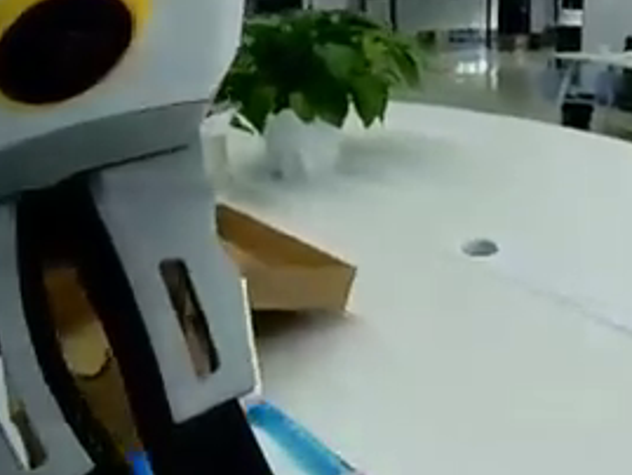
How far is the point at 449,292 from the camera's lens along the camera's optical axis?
45.4cm

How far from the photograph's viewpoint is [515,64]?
523.5cm

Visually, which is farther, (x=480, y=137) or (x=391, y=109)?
(x=391, y=109)

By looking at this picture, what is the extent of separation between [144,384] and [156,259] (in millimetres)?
26

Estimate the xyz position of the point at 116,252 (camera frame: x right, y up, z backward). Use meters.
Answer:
(-0.043, -0.001, -0.100)

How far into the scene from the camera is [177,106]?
9.0cm

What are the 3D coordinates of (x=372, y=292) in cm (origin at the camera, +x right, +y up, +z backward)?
(5.5, -5.4, -48.0)

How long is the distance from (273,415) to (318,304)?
0.438 feet

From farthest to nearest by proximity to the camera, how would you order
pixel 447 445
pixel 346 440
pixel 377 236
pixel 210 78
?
1. pixel 377 236
2. pixel 346 440
3. pixel 447 445
4. pixel 210 78

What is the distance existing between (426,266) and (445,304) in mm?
78

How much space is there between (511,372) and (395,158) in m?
0.606

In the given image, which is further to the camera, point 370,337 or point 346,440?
point 370,337

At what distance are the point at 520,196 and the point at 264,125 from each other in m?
0.387

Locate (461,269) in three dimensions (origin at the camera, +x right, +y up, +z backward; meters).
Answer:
(0.148, -0.032, -0.489)

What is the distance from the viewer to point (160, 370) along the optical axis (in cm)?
9.7

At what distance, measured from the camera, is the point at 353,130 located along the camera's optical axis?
118.2 cm

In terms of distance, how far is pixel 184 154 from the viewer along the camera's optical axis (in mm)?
112

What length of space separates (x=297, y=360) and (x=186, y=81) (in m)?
0.347

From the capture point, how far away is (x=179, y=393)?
98 millimetres

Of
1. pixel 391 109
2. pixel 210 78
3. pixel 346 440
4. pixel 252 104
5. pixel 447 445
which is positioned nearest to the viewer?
pixel 210 78

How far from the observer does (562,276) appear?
44.4cm

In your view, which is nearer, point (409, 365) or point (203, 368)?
point (203, 368)

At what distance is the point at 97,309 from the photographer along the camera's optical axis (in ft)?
0.333
